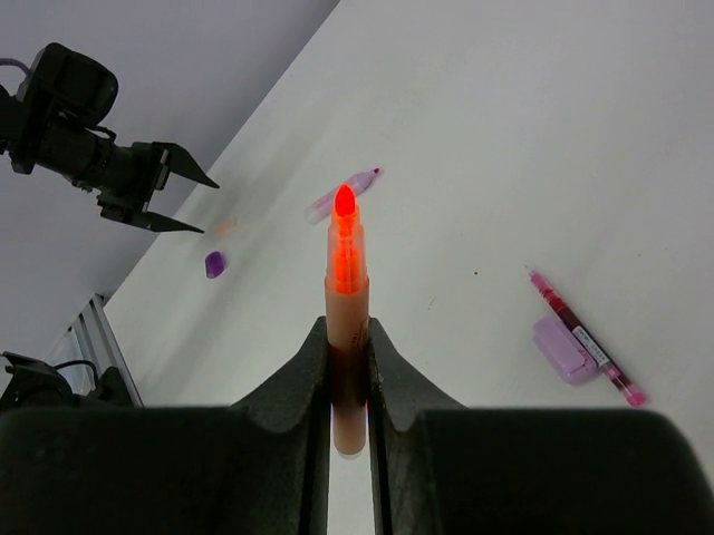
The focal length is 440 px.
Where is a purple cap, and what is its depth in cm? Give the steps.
Position in the image: (563, 351)
Edges: (549, 361), (576, 339)
Span in pixels = √((576 - 549)² + (361 - 339)²) = 35 px
Real span ≈ 2.3 cm
Distance from the camera = focal length × real span / span in pixels = 440 × 2.3 / 35 = 28.9 cm
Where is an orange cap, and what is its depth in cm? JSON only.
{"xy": [346, 278], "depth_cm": 10.5}
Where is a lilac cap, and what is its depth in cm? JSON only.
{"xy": [214, 261], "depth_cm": 58.0}
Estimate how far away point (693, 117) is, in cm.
32.6
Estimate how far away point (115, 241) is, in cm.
75.3
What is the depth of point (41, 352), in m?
0.75
